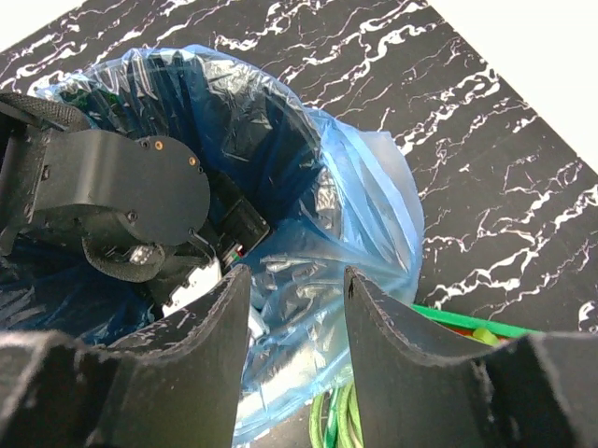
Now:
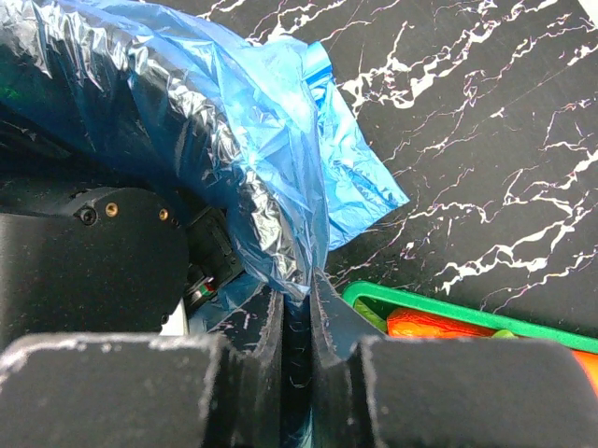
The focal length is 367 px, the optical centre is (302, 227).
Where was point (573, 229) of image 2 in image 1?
[537, 254]
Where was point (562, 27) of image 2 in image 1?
[504, 107]
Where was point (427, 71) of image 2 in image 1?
[407, 140]
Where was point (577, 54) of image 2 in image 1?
[519, 124]
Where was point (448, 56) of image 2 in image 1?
[422, 129]
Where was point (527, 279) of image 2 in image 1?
[505, 297]
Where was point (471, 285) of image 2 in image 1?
[458, 303]
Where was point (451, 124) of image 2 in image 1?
[429, 177]
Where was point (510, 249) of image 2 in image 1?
[488, 272]
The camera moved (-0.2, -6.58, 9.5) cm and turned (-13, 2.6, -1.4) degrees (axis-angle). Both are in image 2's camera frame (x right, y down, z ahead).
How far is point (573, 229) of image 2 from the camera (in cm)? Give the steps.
Match in image 1: (537, 254)
Lens distortion: small
With the camera's turn undone = (537, 254) rotated by (13, -2.6, 1.4) degrees = (516, 176)
Parallax in x = 516 - 573 = -57 px
Pixels from centre = 516 - 302 = 214 px
Depth = (focal length * move right - pixels from centre * move ahead) / parallax = (367 * (-0.2) - 214 * 9.5) / (-57) = (-73.4 - 2033) / (-57) = -2106.4 / (-57) = 37.0 cm
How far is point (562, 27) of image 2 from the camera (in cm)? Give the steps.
Match in image 1: (504, 107)
Lens distortion: small
With the camera's turn undone = (504, 107) rotated by (13, -2.6, 1.4) degrees = (507, 16)
Parallax in x = 507 - 562 = -55 px
Pixels from centre = 507 - 302 = 205 px
Depth = (focal length * move right - pixels from centre * move ahead) / parallax = (367 * (-0.2) - 205 * 9.5) / (-55) = (-73.4 - 1947.5) / (-55) = -2020.9 / (-55) = 36.7 cm
